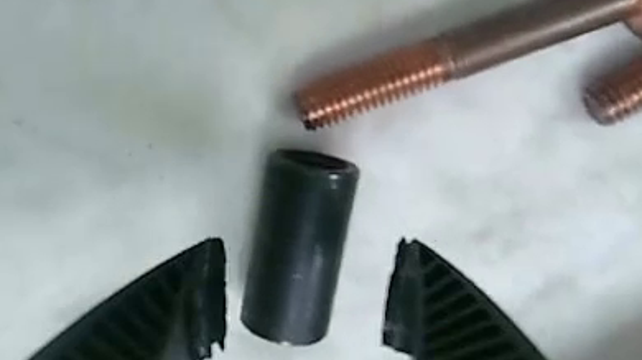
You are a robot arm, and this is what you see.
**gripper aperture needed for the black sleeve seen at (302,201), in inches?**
0.7 in

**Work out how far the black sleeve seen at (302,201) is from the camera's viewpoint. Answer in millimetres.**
139 mm

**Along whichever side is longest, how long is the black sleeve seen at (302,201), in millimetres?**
39 mm

